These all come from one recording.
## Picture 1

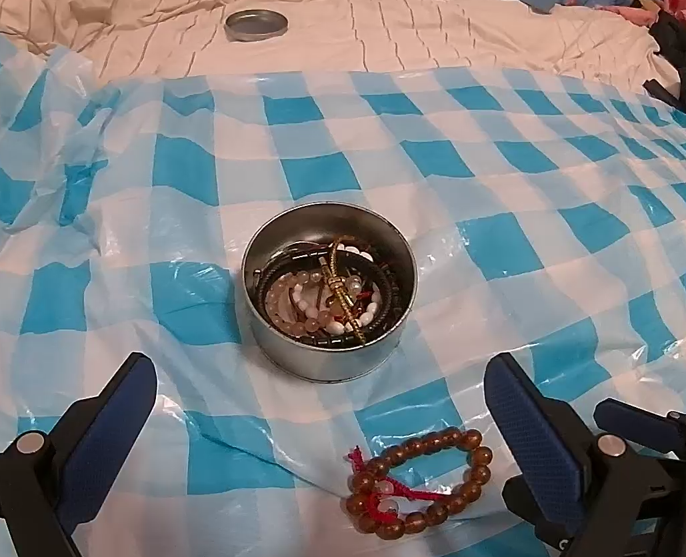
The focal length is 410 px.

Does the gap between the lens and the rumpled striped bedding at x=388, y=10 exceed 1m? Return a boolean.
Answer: False
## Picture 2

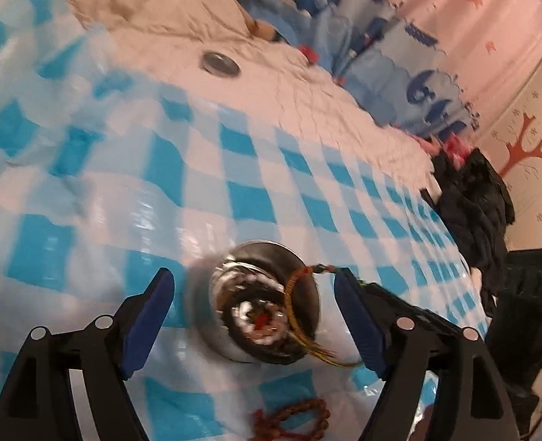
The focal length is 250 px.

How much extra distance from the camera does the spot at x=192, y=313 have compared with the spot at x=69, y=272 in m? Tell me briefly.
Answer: That's about 0.054m.
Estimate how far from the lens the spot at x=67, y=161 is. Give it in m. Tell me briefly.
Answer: I'd say 0.164m.
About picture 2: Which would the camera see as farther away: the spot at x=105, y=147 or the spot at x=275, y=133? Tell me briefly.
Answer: My answer is the spot at x=275, y=133.
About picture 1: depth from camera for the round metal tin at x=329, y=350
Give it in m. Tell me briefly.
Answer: It's roughly 0.198m from the lens.
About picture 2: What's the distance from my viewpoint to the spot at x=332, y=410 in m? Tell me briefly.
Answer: Approximately 0.192m.
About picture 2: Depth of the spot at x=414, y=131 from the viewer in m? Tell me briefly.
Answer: It's 1.121m away.
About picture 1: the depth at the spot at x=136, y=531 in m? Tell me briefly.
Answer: I'd say 0.149m.
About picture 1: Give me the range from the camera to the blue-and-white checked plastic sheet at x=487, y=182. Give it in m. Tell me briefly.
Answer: 0.341m, roughly.
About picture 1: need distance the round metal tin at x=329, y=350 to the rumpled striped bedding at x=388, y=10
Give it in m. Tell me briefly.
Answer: My estimate is 0.679m.
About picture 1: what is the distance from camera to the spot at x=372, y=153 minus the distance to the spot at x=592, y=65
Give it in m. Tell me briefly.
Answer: Just about -0.281m.
